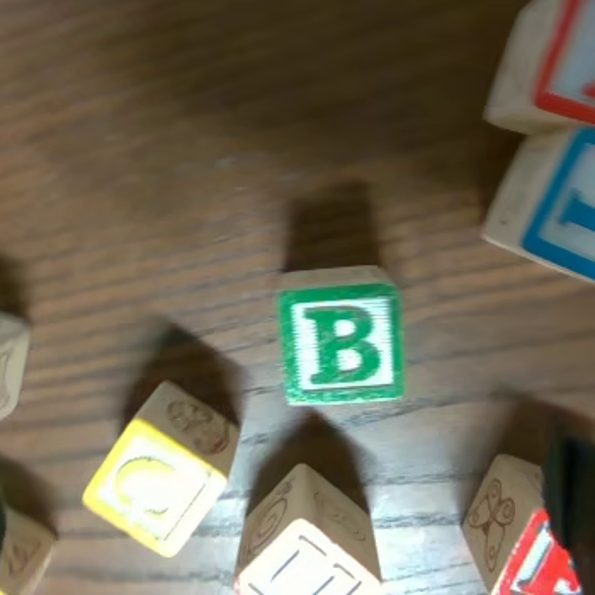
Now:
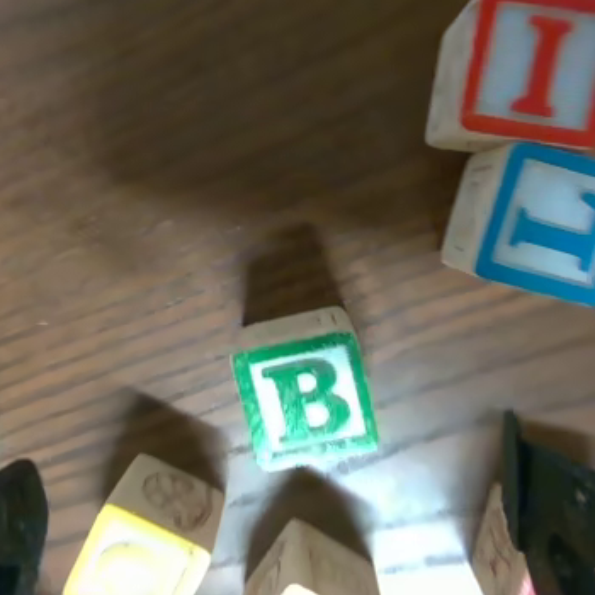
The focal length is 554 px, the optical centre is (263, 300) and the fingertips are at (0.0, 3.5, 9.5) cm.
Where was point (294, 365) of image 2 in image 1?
[335, 309]
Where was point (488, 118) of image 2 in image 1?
[559, 98]
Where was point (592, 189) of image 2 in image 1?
out of view
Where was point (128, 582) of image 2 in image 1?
[146, 493]
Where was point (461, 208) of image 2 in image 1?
[510, 185]
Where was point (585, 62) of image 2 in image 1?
out of view
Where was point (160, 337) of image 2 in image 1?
[201, 272]
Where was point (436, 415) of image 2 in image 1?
[453, 382]
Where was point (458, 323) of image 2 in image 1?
[487, 299]
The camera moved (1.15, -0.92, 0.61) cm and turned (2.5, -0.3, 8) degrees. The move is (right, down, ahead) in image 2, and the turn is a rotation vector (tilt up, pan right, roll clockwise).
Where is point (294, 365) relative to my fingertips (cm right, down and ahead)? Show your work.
Match in image 1: (335, 309)
Lens distortion: small
Without the rotation = (335, 309) rotated by (-2.5, 0.3, -8) degrees = (340, 323)
Disparity in x = 340 − 294 = 46 px
Pixels from centre = 340 − 263 = 77 px
Depth = (focal length × move right − pixels from centre × move ahead) ÷ disparity = (554 × 1.15 − 77 × 0.61) ÷ 46 = (637.1 − 46.97) ÷ 46 = 590.13 ÷ 46 = 12.8 cm
Right of the camera = (x − centre x) × depth ÷ focal length = (294 − 263) × 12.8 ÷ 554 = 0.7 cm
Down from the camera = (y − centre y) × depth ÷ focal length = (365 − 300) × 12.8 ÷ 554 = 1.5 cm
From the fingertips = (right, down, depth) − fingertips = (0.7, 1.5, 12.8) − (0.0, 3.5, 9.5) = (0.7, -2.0, 3.3) cm
Between the fingers? no
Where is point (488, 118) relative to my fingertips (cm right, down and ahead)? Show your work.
Match in image 1: (559, 98)
Lens distortion: small
Without the rotation = (559, 98) rotated by (-2.5, 0.3, -8) degrees = (529, 86)
Disparity in x = 529 − 488 = 41 px
Pixels from centre = 529 − 263 = 266 px
Depth = (focal length × move right − pixels from centre × move ahead) ÷ disparity = (554 × 1.15 − 266 × 0.61) ÷ 41 = (637.1 − 162.26) ÷ 41 = 474.84 ÷ 41 = 11.6 cm
Right of the camera = (x − centre x) × depth ÷ focal length = (488 − 263) × 11.6 ÷ 554 = 4.7 cm
Down from the camera = (y − centre y) × depth ÷ focal length = (118 − 300) × 11.6 ÷ 554 = -3.8 cm
From the fingertips = (right, down, depth) − fingertips = (4.7, -3.8, 11.6) − (0.0, 3.5, 9.5) = (4.7, -7.3, 2.1) cm
Between the fingers? no
